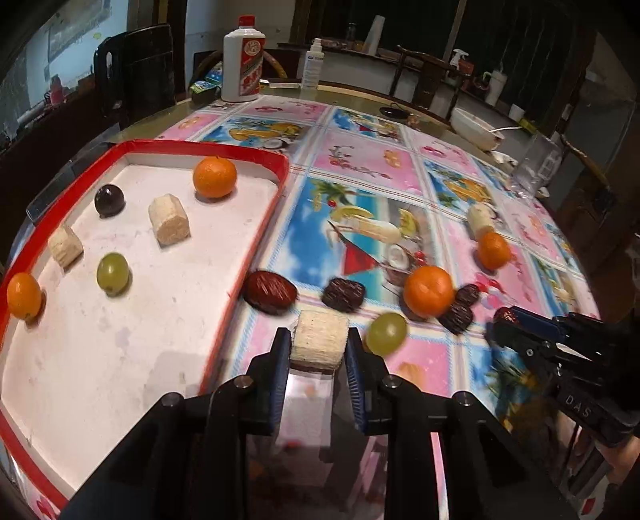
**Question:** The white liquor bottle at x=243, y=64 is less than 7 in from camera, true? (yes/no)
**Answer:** no

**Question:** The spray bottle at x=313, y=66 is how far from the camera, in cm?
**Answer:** 47.6

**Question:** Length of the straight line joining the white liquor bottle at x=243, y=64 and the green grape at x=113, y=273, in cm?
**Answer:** 41.3

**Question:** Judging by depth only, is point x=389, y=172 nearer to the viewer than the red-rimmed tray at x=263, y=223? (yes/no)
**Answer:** no

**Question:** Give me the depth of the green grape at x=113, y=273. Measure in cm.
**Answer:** 11.0

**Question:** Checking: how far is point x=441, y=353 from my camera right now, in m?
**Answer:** 0.142

